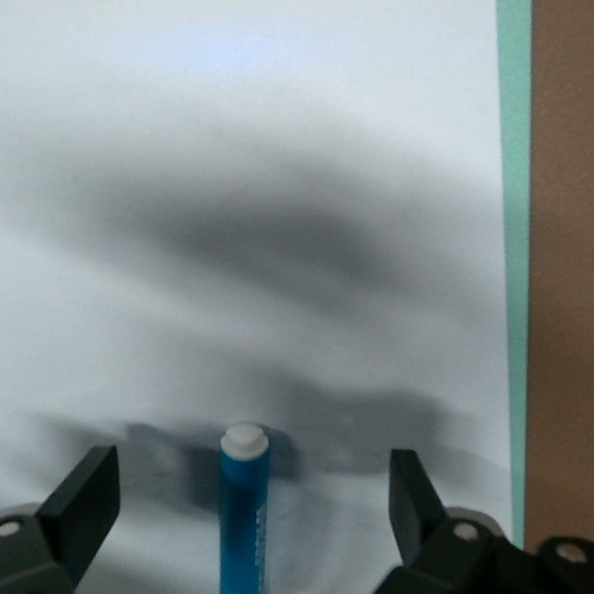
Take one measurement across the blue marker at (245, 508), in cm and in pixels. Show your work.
Physical size: about 1.5 cm
Edges: (220, 508), (266, 508)
Apparent size = 266 - 220 = 46 px
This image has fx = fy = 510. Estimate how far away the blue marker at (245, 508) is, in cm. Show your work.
Depth = focal length * physical size / apparent size = 510 * 1.5 / 46 = 16.6 cm
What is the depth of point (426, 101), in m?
0.14
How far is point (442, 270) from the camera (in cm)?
15.5
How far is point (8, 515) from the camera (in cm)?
11.1
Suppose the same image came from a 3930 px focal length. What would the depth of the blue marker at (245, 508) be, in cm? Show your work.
Depth = focal length * physical size / apparent size = 3930 * 1.5 / 46 = 128.2 cm
